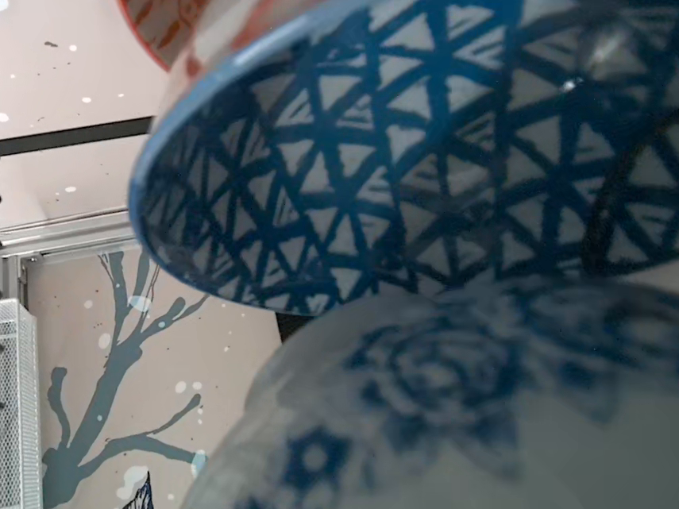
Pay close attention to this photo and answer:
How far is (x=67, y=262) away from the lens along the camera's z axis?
0.654 m

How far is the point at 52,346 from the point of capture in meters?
0.616

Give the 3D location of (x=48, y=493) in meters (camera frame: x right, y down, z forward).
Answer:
(-0.337, 0.268, 0.563)

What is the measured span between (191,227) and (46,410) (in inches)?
24.13

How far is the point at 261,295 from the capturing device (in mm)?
138

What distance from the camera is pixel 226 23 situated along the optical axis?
0.233 feet

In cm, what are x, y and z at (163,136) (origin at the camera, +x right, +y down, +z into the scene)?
(-2.6, -1.7, 7.7)

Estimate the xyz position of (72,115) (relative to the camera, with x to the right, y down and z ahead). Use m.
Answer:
(-0.261, -0.131, 0.484)

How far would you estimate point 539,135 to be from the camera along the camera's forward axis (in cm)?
13.6

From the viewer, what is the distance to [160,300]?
2.184 ft

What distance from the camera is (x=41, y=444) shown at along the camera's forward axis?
0.578 metres

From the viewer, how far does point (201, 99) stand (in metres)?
0.069

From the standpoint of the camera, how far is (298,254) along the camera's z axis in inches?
5.46

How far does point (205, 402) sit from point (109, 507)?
160 mm

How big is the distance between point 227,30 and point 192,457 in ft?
2.035
